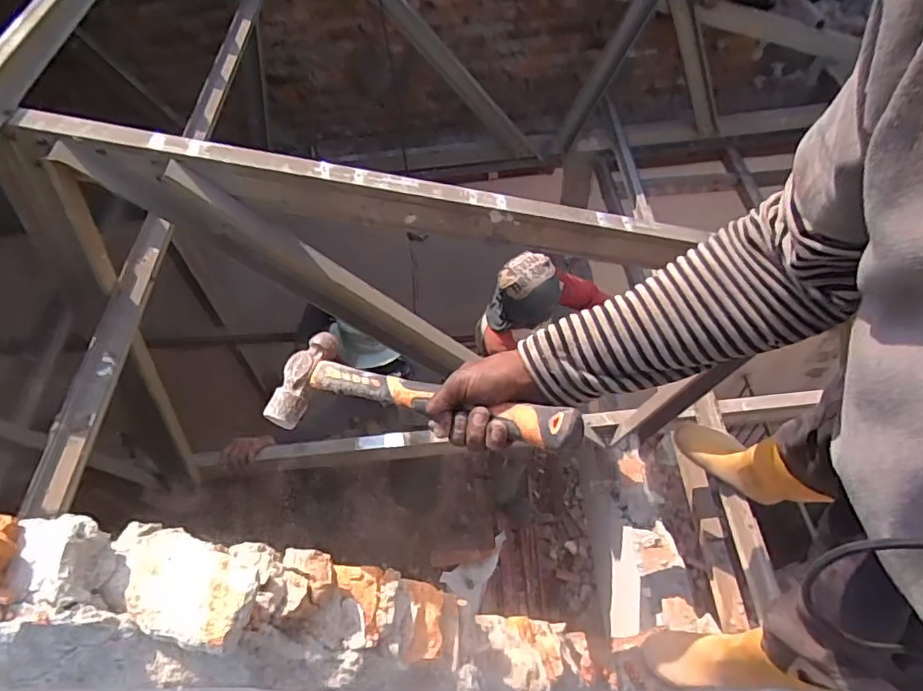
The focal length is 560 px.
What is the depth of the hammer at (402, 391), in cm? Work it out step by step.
Edge pixels: (273, 391), (583, 418)
Actual size across the view ≈ 30.8 cm
Size in pixels = √((583 − 273)² + (418 − 391)²) = 311 px
Distance = focal length × actual size ÷ size in pixels = 560 × 30.8 ÷ 311 = 55.5 cm
